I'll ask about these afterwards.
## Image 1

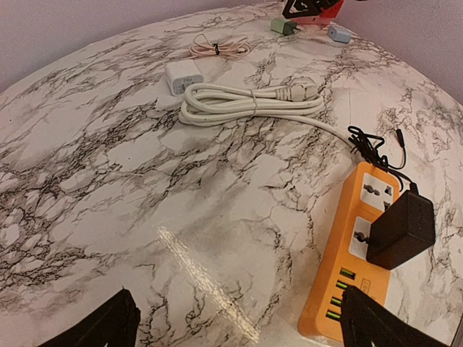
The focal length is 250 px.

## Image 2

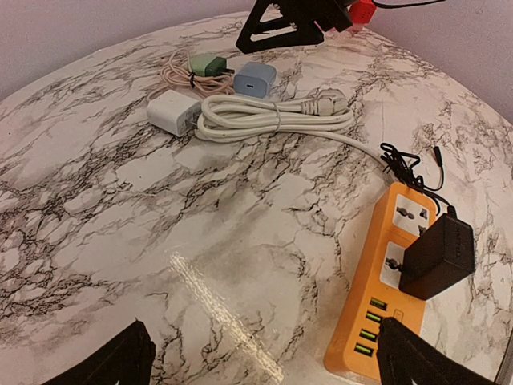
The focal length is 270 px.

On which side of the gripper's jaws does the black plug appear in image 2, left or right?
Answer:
right
